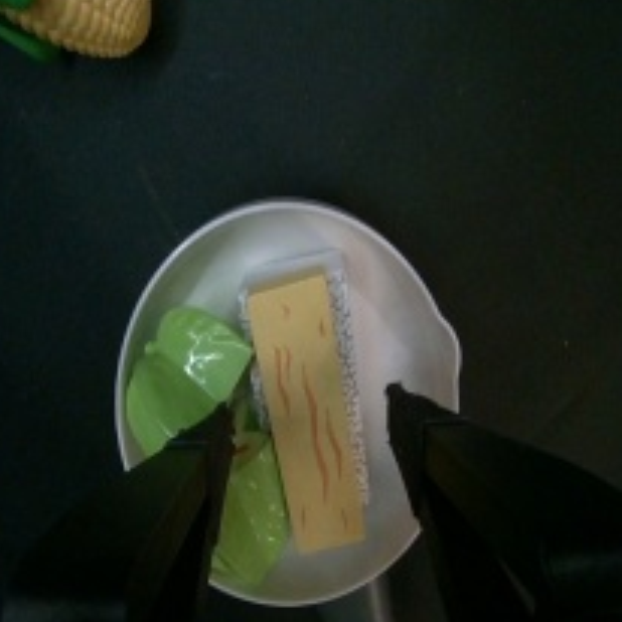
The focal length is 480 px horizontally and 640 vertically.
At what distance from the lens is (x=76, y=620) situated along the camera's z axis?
0.214ft

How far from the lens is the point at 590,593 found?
2.82 inches

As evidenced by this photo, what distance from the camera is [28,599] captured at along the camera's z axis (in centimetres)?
6.6

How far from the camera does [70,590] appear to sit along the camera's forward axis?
6.7 centimetres
